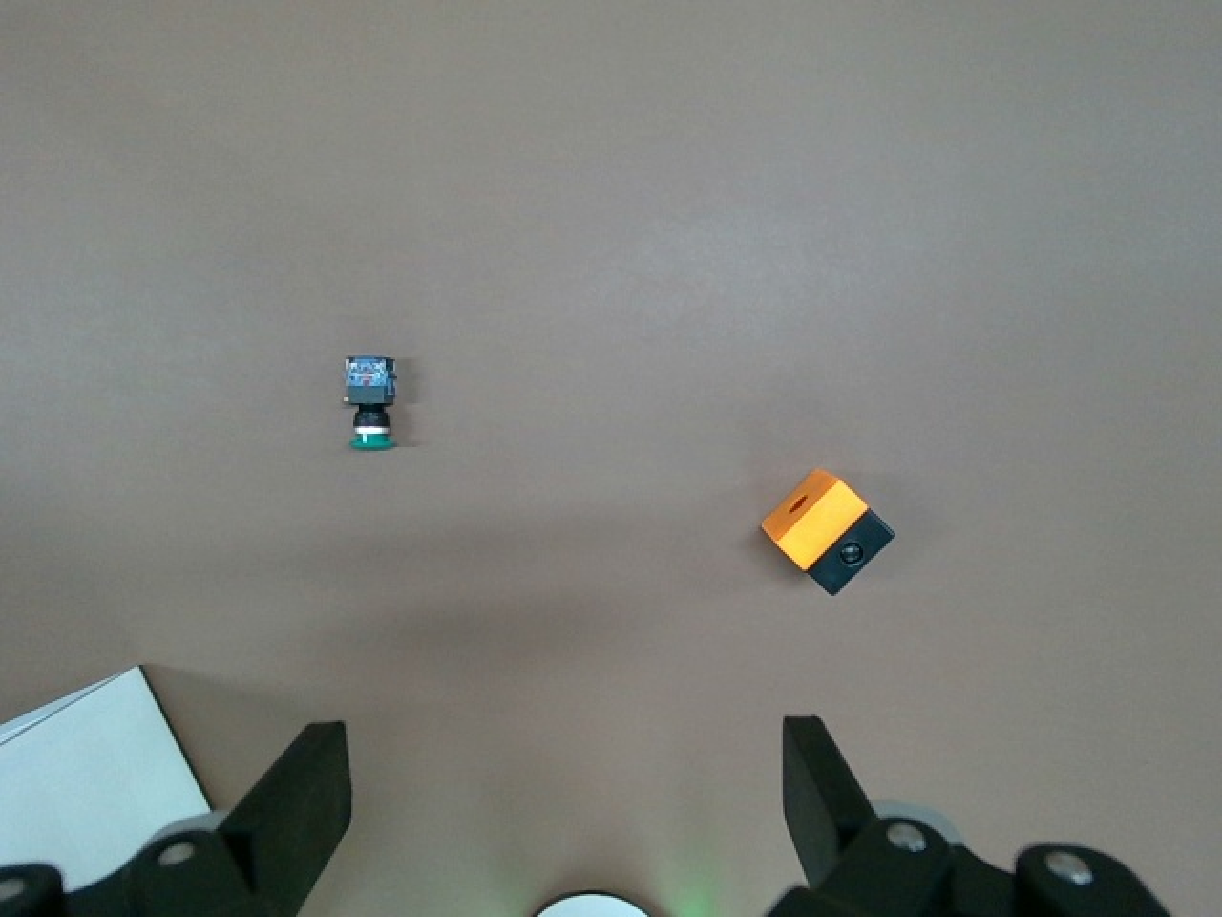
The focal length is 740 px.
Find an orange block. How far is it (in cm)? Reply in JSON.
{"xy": [816, 514], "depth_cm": 58.5}
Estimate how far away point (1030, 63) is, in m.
0.61
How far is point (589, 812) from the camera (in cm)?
69.6
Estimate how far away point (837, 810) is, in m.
0.12
